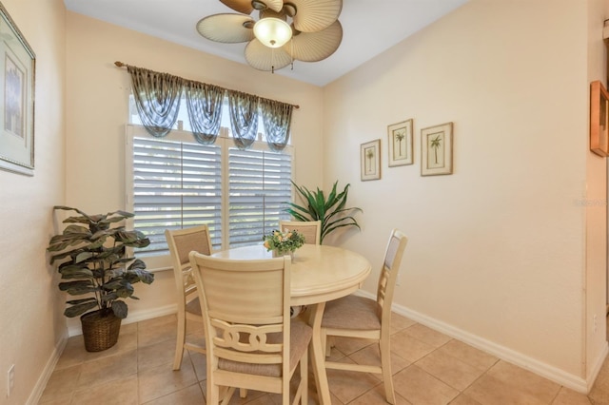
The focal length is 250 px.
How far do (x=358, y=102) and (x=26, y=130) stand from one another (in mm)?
2944

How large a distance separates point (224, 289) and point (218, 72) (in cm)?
269

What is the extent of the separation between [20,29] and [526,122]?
3154 millimetres

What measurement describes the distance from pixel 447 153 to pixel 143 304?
3.20m

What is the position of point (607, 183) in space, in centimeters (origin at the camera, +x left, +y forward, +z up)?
(-249, 208, 16)

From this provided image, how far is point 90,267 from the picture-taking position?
2145 mm

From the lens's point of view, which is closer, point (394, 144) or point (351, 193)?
point (394, 144)

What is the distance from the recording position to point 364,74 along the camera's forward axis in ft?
10.0

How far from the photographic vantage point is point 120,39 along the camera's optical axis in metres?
2.39

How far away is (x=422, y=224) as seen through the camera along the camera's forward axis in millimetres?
2455

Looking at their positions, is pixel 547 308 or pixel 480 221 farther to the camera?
pixel 480 221

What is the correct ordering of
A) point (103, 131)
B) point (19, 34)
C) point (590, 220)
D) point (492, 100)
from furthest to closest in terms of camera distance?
point (103, 131) → point (492, 100) → point (590, 220) → point (19, 34)

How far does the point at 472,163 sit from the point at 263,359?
83.3 inches

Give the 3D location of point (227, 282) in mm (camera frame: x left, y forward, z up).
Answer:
(308, 1015, -323)

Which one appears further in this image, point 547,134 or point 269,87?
point 269,87

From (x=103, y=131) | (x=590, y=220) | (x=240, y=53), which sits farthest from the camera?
(x=240, y=53)

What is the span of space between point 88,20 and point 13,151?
1.77 metres

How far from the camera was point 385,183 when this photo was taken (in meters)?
2.80

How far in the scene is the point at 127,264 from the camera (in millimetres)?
2359

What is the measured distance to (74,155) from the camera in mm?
2217

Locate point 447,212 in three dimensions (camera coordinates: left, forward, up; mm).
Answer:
(-1280, 2256, -89)

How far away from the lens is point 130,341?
2.09 m

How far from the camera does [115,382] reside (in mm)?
1626
